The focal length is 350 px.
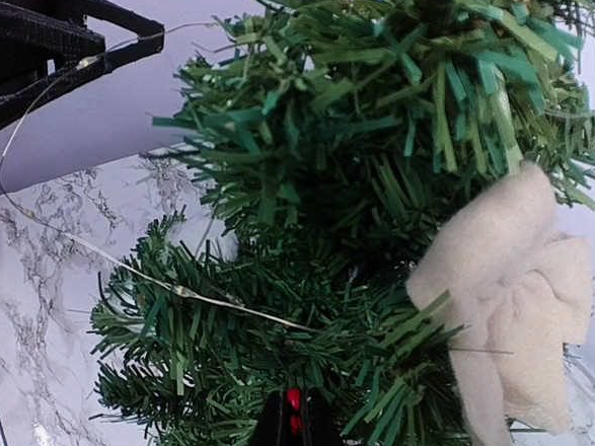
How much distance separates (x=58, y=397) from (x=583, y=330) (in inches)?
16.83

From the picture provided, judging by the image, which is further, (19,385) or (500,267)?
(19,385)

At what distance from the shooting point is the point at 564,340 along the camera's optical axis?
0.096 metres

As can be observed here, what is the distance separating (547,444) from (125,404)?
0.508 meters

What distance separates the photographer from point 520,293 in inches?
3.73

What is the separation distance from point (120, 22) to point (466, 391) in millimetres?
220

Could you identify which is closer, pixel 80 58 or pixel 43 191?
pixel 80 58

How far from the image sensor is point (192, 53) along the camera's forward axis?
0.608 metres

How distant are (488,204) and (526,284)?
5.0cm

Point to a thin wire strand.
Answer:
(182, 291)

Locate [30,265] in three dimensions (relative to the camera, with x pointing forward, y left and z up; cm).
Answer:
(38.8, 37.3, -5.8)

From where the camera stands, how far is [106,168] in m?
0.574

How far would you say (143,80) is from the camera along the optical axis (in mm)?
578

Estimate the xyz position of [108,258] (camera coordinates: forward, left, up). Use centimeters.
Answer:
(43.0, 25.8, -4.9)

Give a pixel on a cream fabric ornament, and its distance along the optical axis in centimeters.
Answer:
[512, 291], 9.4 centimeters

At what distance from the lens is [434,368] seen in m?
0.068

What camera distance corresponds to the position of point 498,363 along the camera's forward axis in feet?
0.312

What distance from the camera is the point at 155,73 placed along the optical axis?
58.7 cm

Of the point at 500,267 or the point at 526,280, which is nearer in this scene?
the point at 500,267
